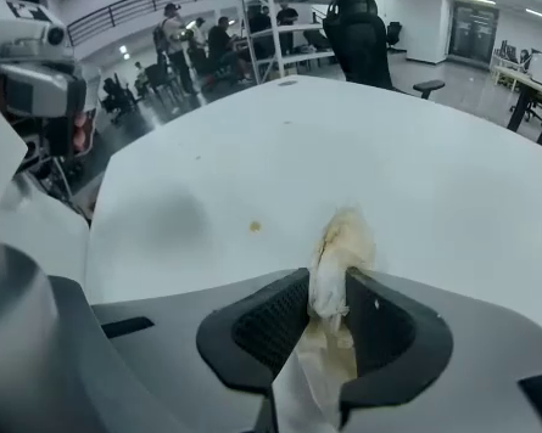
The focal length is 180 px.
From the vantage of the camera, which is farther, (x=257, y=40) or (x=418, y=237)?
(x=257, y=40)

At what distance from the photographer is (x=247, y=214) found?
17.7cm

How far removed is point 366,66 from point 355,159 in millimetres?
849

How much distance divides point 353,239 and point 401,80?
162.53 inches

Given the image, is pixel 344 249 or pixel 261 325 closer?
pixel 261 325

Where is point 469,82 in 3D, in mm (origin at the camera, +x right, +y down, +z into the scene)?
(4225, -2879, 1777)

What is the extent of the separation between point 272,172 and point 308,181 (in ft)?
0.155

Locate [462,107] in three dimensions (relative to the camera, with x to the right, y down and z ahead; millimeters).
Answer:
(2610, -1465, 1357)

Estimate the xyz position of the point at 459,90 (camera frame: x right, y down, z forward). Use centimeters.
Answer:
(329.8, -220.9, 164.7)

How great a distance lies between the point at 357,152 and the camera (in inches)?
7.41

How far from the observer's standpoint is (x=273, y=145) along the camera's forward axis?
242 millimetres

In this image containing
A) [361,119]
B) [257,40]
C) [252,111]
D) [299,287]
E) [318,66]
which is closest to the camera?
[299,287]

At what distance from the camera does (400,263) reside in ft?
0.353

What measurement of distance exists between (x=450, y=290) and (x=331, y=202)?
0.383 feet

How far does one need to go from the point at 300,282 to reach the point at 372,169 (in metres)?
0.138

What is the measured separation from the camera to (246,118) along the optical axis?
32.9 centimetres

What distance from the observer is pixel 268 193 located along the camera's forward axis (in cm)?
18.6

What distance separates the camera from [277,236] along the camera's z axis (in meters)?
0.153

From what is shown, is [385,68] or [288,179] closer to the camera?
[288,179]

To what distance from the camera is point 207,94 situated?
2646 mm

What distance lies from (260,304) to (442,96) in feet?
11.813

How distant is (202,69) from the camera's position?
2.650 metres

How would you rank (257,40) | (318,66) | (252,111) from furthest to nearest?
(318,66) → (257,40) → (252,111)
